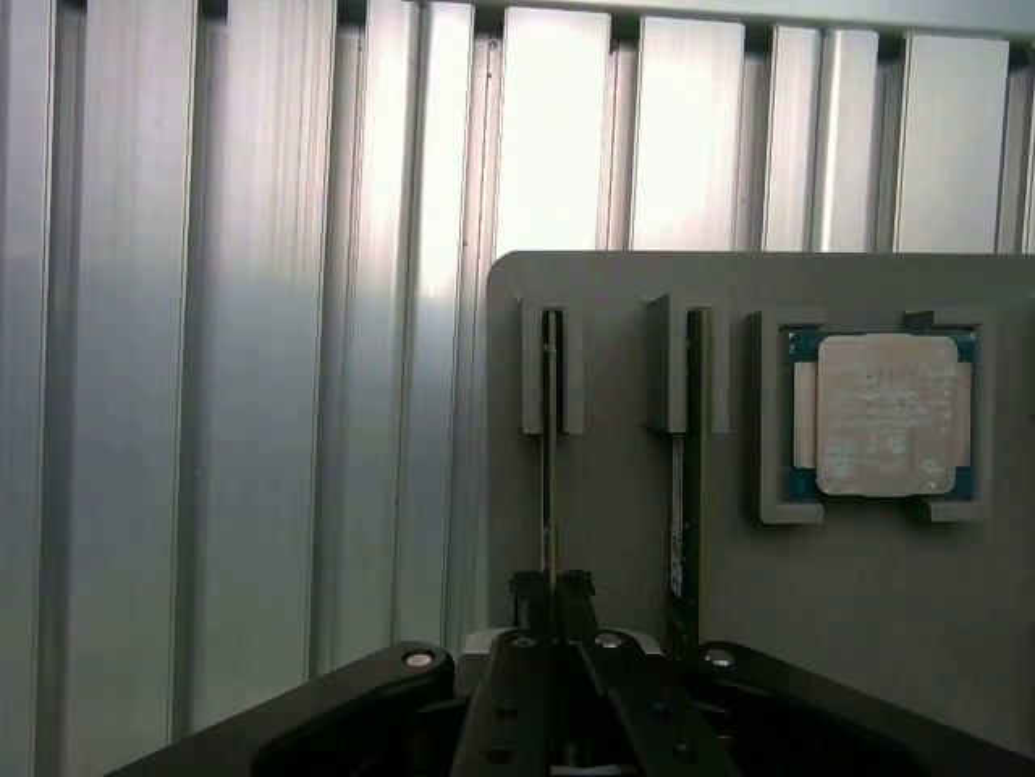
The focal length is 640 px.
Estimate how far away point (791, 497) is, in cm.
17.2
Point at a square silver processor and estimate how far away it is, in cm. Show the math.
Pixel: (885, 387)
Edges: (890, 334), (890, 496)
Apparent size = 496 - 334 = 162 px
Physical size ≈ 4.3 cm
Depth = focal length · physical size / apparent size = 640 · 4.3 / 162 = 17.0 cm
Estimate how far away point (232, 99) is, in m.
0.184
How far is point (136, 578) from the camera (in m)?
0.185
